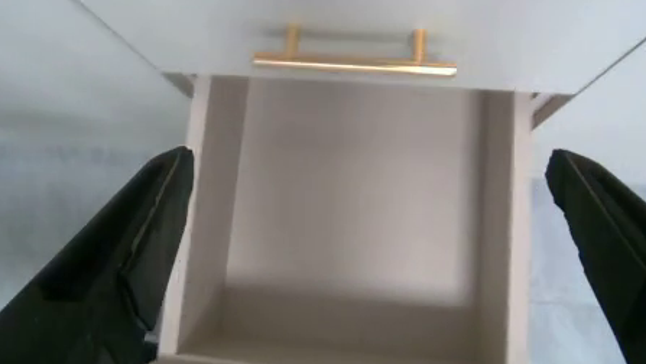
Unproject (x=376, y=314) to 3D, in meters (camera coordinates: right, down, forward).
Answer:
(0.062, 0.150, 0.538)

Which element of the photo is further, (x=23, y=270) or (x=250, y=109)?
(x=23, y=270)

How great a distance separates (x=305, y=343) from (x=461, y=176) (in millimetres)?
262

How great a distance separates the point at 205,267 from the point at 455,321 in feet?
0.917

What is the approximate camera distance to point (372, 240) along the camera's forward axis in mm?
547

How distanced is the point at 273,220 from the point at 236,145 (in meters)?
0.098

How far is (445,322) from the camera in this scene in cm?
52.7

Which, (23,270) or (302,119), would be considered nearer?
(302,119)

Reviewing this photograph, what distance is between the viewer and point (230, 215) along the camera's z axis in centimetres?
55.1

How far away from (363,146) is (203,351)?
28.1 centimetres

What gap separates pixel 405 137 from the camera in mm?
556

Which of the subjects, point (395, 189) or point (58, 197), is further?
point (58, 197)

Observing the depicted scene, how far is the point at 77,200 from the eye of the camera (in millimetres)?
967

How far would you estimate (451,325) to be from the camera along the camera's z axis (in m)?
0.526

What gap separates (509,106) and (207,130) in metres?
0.291

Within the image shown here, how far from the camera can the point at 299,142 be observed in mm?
570

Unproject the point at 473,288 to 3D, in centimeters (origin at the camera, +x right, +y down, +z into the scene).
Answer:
(17.0, 11.9, 52.7)

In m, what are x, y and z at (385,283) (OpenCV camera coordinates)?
(0.072, 0.116, 0.540)

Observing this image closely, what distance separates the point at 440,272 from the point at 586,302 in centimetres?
48.4

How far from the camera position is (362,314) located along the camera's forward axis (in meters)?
0.540

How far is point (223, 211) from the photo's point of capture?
528mm
